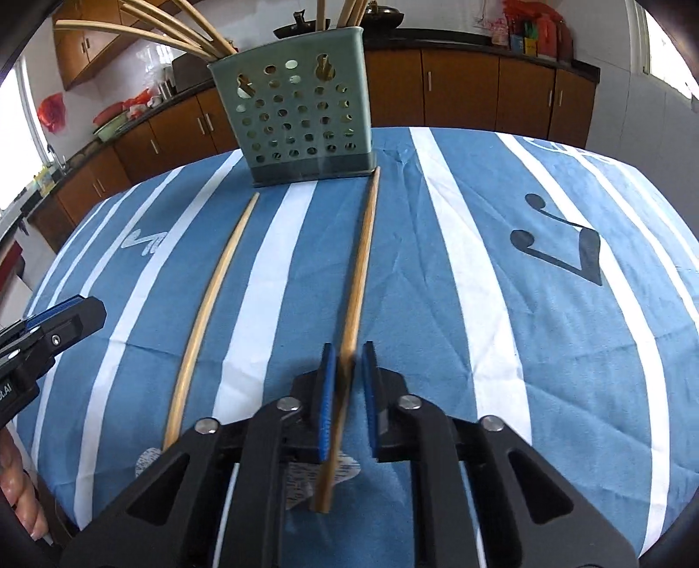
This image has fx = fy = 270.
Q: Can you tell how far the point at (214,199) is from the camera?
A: About 265 millimeters
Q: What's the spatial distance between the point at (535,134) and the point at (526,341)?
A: About 1666 millimeters
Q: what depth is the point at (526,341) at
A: About 121 millimeters
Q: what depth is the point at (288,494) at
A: About 91 millimeters
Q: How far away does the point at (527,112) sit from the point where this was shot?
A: About 1016 millimeters
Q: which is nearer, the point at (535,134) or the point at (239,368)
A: The point at (239,368)
